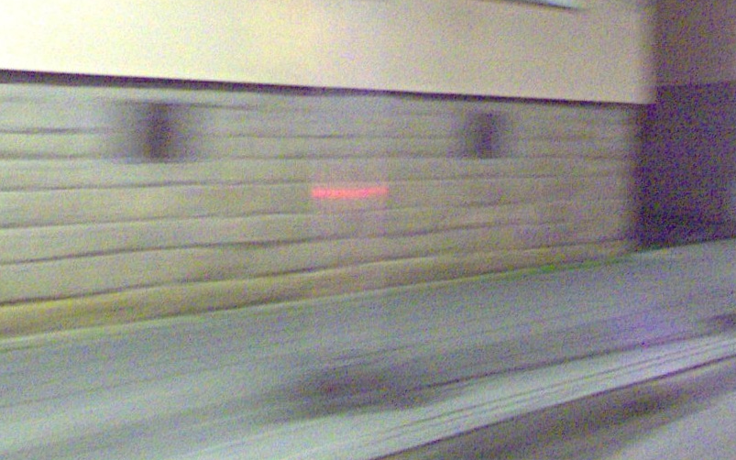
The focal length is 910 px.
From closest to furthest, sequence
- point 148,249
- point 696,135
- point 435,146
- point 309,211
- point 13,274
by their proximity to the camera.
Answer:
point 13,274 < point 148,249 < point 309,211 < point 435,146 < point 696,135

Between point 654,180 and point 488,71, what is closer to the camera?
point 488,71

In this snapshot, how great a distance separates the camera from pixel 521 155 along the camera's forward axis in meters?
9.44

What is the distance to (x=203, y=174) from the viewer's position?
7284mm

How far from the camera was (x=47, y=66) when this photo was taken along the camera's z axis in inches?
254

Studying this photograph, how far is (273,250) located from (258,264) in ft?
0.57

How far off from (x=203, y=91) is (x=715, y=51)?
373 inches

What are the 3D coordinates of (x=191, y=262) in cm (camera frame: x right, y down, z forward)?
(-138, 23, 730)

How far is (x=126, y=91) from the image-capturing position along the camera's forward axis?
6873 mm

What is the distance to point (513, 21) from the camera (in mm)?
9196

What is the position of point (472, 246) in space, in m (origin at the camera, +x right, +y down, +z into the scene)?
(1.05, 0.15, 9.13)

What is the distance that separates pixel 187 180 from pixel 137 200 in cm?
42

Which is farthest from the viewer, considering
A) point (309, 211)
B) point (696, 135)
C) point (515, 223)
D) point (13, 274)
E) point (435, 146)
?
point (696, 135)

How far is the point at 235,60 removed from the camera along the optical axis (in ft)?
24.1

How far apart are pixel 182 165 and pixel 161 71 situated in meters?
0.71

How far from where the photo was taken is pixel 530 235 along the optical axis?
960 cm

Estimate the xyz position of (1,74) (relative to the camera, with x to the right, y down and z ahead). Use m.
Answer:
(-2.53, -1.04, 6.38)

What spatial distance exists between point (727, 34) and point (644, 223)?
3.33 meters

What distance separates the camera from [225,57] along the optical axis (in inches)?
286

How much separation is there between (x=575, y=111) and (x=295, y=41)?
145 inches

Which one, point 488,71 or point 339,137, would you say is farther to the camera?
point 488,71

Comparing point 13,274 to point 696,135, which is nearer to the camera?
point 13,274

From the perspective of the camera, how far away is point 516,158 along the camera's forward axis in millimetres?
9398
